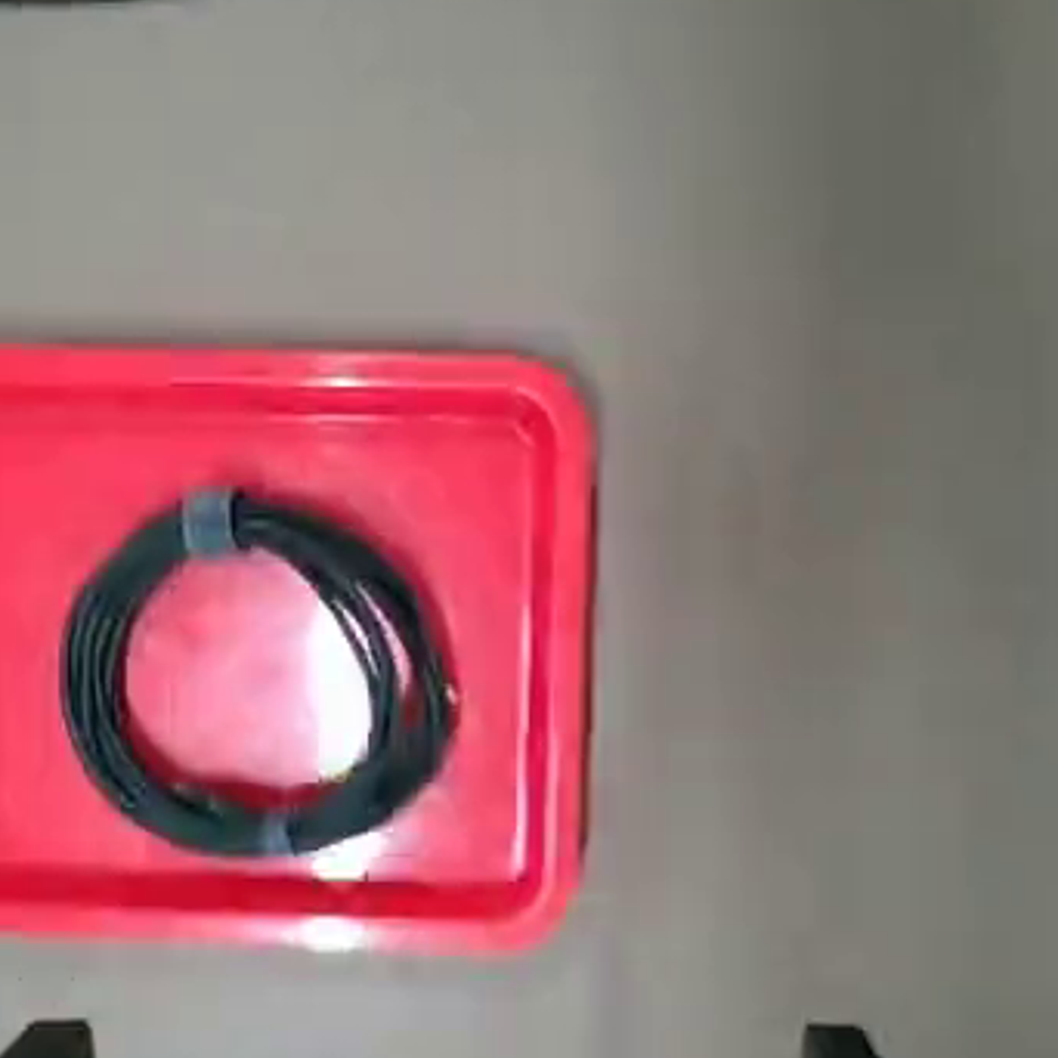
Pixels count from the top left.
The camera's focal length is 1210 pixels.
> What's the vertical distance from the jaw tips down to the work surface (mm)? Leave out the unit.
407
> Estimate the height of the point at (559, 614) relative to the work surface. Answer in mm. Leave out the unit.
27
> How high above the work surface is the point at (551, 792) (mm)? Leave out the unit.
27
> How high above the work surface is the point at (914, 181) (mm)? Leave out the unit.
0
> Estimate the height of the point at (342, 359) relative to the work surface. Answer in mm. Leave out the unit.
28
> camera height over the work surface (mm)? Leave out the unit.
557
